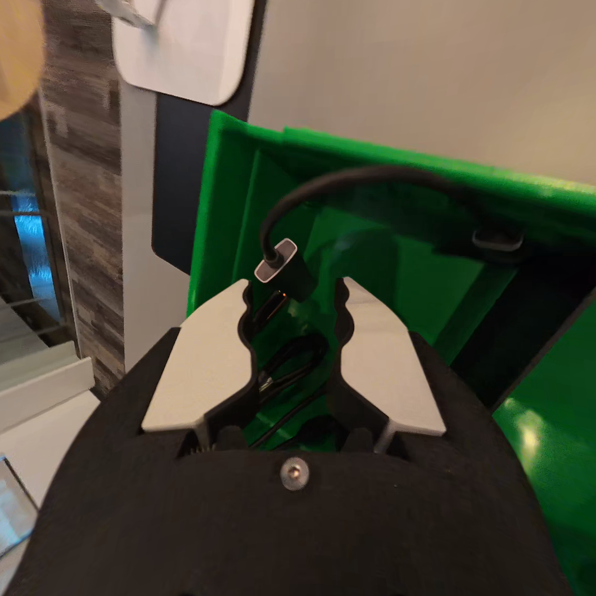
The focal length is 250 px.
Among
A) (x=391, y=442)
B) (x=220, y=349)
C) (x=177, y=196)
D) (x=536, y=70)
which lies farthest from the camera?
(x=177, y=196)

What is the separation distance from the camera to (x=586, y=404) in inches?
5.74

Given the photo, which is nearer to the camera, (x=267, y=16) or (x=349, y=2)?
(x=349, y=2)

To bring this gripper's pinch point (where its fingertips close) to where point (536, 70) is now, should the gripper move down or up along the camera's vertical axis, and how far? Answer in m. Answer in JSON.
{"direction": "up", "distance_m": 0.103}

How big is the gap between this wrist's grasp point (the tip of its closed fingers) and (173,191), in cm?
21.0

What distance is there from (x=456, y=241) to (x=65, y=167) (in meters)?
2.537

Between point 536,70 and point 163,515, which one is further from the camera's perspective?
point 536,70

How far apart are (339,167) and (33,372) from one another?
348.2cm

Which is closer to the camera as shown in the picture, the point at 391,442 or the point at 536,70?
the point at 391,442

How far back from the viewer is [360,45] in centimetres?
15.4

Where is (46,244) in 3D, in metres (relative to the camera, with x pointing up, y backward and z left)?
(0.482, -2.251, 2.268)

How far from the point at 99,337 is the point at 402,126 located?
113.91 inches

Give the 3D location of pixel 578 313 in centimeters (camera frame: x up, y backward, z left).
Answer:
(-0.5, -7.9, -8.8)

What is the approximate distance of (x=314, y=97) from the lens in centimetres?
17.5

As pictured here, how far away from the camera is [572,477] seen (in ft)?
0.520

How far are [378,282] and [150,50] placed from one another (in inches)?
11.49

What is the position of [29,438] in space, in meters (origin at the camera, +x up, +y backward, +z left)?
(-1.218, -2.164, 2.325)

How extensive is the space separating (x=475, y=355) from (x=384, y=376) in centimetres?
9.8

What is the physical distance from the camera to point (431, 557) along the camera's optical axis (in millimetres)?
40

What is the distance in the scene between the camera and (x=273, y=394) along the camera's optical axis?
0.635ft

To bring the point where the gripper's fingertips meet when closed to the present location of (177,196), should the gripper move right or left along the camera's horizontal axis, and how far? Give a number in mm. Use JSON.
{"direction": "left", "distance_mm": 128}

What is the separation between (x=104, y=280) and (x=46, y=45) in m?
1.446

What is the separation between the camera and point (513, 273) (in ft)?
0.474

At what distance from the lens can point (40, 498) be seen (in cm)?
188.0

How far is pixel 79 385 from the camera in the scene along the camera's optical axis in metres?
2.563

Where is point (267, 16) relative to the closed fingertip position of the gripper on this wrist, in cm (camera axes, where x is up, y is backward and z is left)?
(19.0, -3.3, 2.1)

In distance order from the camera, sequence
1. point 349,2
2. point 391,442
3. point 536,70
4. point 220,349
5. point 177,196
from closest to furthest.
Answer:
point 391,442
point 220,349
point 536,70
point 349,2
point 177,196
